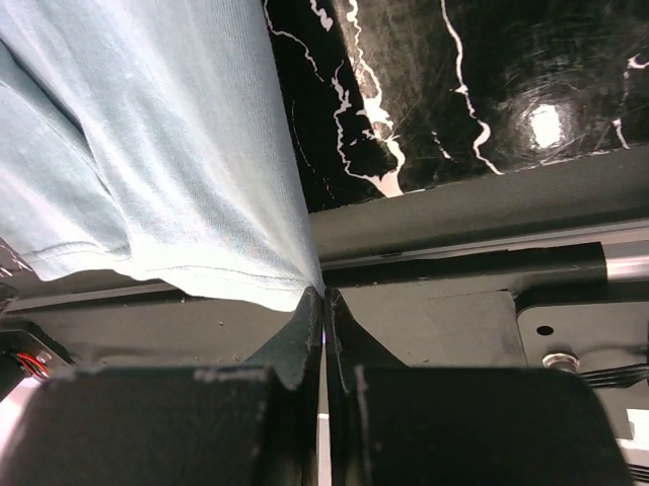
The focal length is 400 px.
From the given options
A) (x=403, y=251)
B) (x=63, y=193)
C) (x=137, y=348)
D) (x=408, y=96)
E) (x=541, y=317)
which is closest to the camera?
(x=408, y=96)

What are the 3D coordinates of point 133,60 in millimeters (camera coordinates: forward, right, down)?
(141, -70, -67)

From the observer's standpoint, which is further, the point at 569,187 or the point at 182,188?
the point at 182,188

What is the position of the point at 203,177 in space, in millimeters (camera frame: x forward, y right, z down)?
(162, -51, -28)

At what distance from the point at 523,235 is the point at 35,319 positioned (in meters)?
0.41

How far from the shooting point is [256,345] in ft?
0.85

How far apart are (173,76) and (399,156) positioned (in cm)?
8.4

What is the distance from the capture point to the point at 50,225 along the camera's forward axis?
236 mm

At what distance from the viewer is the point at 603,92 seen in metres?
0.11

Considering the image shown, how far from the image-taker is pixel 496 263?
16.3cm

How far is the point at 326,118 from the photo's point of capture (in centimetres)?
14.2

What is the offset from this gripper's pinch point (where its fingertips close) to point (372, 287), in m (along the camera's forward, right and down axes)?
(0.040, 0.023, -0.001)

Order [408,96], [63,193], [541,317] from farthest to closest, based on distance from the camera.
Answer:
[63,193] → [541,317] → [408,96]

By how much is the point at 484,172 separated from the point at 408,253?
5.9 cm

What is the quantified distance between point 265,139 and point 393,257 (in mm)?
87

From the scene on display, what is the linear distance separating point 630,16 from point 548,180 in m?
0.05

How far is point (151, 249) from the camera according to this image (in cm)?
19.8

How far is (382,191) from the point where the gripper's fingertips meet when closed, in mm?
47

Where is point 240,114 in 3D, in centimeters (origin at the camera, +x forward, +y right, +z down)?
(13.2, -2.9, -4.4)

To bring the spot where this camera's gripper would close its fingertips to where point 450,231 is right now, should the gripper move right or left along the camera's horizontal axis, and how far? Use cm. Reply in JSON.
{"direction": "right", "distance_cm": 5.3}

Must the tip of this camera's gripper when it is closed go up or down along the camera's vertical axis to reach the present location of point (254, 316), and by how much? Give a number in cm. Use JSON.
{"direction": "down", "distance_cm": 2.2}

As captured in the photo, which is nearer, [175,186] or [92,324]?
[175,186]

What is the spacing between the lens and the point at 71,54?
5.87 inches

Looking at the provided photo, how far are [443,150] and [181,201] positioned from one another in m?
0.11

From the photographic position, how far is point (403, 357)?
214mm

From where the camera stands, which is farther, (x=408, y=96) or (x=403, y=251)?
(x=403, y=251)

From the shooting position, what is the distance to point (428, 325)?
0.629 ft
